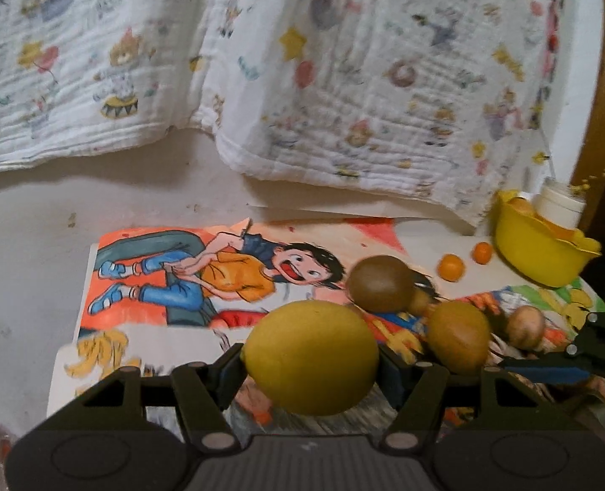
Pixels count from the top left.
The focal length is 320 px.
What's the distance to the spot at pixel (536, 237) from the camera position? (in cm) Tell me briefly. In this image, the depth of the spot at pixel (536, 237) is roughly 37.3 cm.
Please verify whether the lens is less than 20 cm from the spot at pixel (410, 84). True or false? False
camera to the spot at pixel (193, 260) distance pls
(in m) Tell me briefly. The z-distance from the camera to the spot at pixel (193, 260) is 0.305 m.
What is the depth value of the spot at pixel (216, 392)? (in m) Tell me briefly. The distance between the lens and the spot at pixel (216, 392) is 0.100 m.
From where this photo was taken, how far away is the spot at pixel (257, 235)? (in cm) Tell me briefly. The spot at pixel (257, 235) sits 37.1 cm from the camera.
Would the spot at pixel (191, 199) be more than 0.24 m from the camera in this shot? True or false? True
